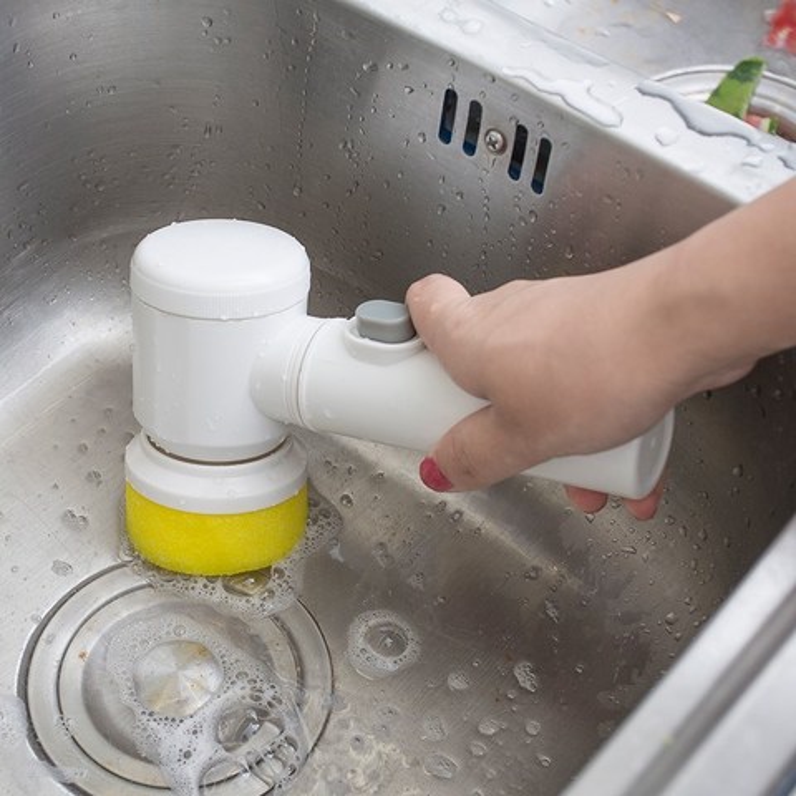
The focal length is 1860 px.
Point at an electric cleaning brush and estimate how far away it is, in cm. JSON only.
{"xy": [271, 385], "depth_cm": 65.8}
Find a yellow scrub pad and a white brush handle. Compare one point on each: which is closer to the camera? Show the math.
Yellow scrub pad: at (214, 534), depth: about 69.8 cm
White brush handle: at (412, 403), depth: about 62.9 cm
Comparison: 62.9 < 69.8
Answer: white brush handle
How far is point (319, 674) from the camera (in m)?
0.71
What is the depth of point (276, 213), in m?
0.78
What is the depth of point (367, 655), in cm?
71.8
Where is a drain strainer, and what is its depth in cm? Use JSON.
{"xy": [174, 690], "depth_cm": 69.7}
